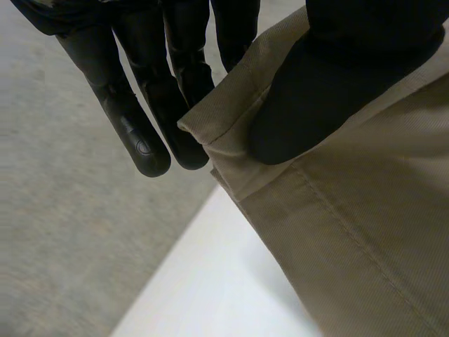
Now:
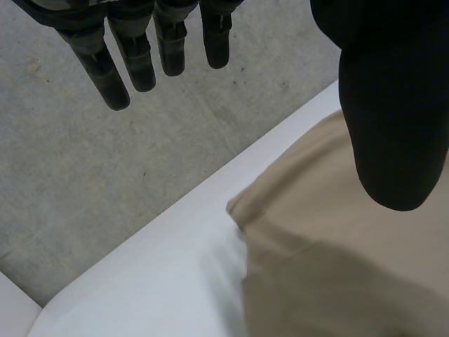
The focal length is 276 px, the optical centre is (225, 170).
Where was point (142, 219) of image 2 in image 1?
[163, 248]
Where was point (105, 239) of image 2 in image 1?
[130, 282]
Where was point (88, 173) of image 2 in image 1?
[90, 218]
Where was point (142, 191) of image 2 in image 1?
[154, 219]
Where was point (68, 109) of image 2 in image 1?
[46, 155]
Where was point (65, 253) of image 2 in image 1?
[92, 311]
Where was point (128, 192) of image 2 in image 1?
[139, 225]
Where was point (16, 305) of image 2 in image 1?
out of view
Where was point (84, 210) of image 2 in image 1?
[98, 259]
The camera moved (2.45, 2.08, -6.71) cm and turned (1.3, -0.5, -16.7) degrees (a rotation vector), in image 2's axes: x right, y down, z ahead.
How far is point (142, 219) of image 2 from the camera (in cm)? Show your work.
Match in image 1: (163, 248)
Lens distortion: small
With the camera's turn undone = (163, 248) rotated by (-1.3, 0.5, 16.7) degrees = (144, 234)
Shift in y = 234 - 219 = 15 px
Pixels from centre = 234 - 170 = 64 px
Depth = (focal length · move down - pixels from centre · move ahead) / shift = (276 · 2.08 - 64 · (-6.71)) / 15 = (574.08 - (-429.44)) / 15 = 1003.52 / 15 = 66.9 cm
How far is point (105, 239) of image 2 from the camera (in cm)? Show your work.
Match in image 1: (130, 282)
Lens distortion: small
With the camera's turn undone = (130, 282) rotated by (-1.3, 0.5, 16.7) degrees = (103, 257)
Shift in y = 257 - 239 = 18 px
Pixels from centre = 257 - 170 = 87 px
Depth = (focal length · move down - pixels from centre · move ahead) / shift = (276 · 2.08 - 87 · (-6.71)) / 18 = (574.08 - (-583.77)) / 18 = 1157.85 / 18 = 64.3 cm
